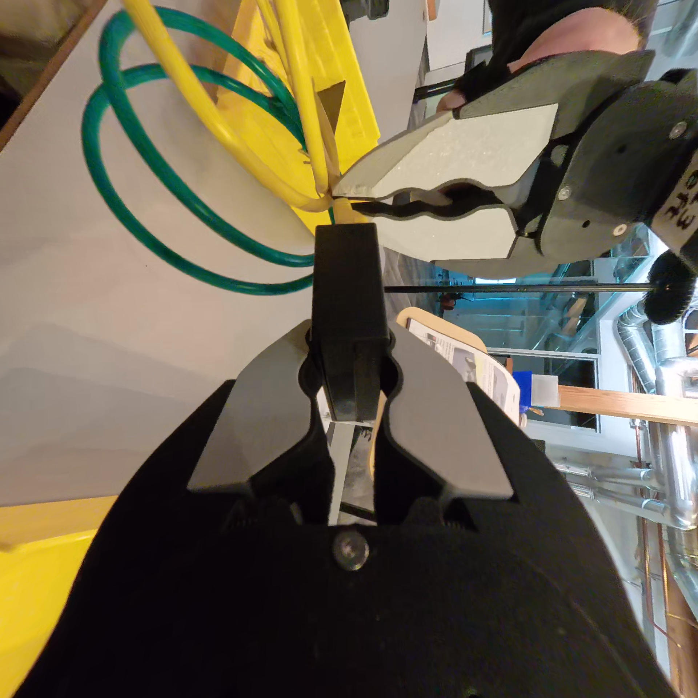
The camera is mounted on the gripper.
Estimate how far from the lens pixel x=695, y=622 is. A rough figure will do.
I'd estimate 258 centimetres.
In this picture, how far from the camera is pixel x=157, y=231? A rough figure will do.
About 29 centimetres from the camera.
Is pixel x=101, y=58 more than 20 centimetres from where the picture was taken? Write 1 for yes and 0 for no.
0
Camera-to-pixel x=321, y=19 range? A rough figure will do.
Roughly 39 centimetres from the viewpoint.
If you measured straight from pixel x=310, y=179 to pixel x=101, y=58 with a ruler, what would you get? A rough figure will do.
Looks like 33 centimetres.
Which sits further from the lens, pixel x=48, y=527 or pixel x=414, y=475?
The more distant is pixel x=48, y=527.
